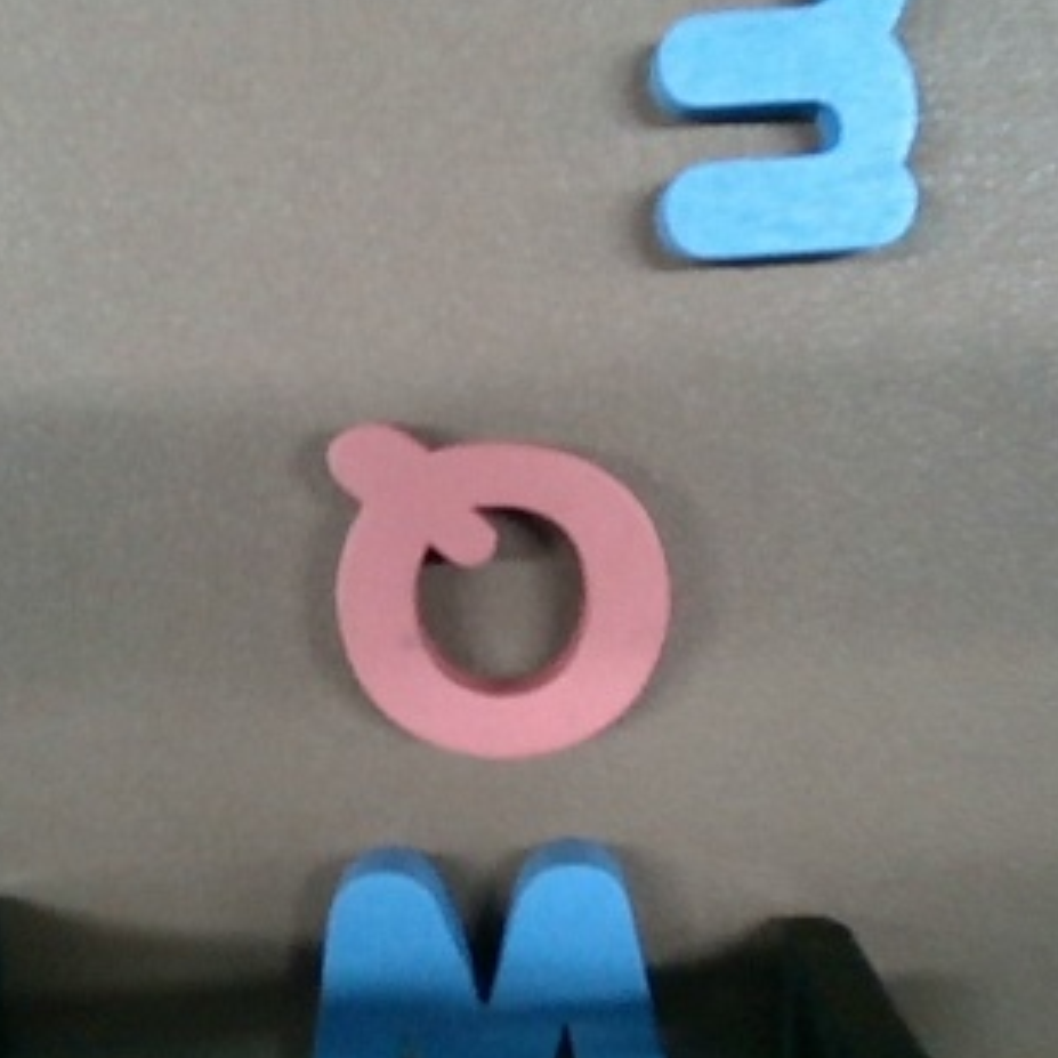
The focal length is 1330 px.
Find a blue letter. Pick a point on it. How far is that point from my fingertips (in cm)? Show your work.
Where the fingertips would meet: at (396, 982), depth ≈ 16.4 cm
Blue letter: at (395, 1004), depth ≈ 13.6 cm
Ahead = object depth − fingertip depth = 13.6 − 16.4 = -2.8 cm
Right of the fingertips ≈ 0.2 cm
Down from the fingertips ≈ -0.8 cm
Distance = √(ahead² + right² + down²) = √((-2.8)² + 0.2² + (-0.8)²) = 2.9 cm
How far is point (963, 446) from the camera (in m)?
0.135
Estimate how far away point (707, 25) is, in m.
0.124
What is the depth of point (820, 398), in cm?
13.5
